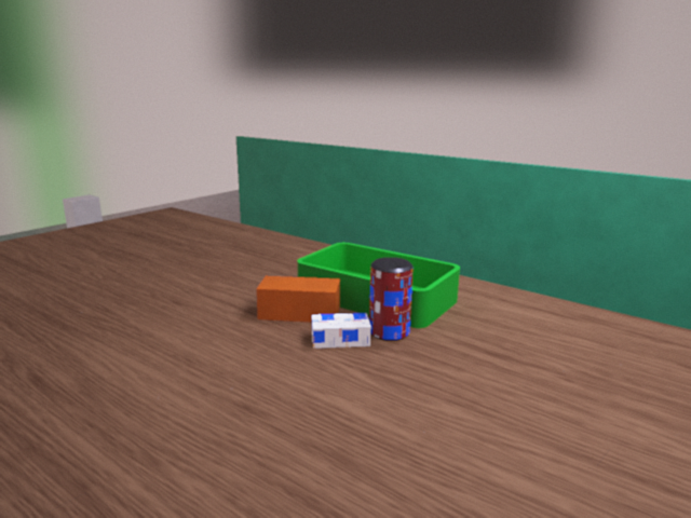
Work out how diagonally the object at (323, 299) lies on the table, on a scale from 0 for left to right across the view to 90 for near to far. 6 degrees
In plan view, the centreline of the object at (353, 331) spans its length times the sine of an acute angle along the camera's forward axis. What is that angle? 5 degrees
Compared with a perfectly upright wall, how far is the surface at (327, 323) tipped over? 88 degrees
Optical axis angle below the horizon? 18 degrees
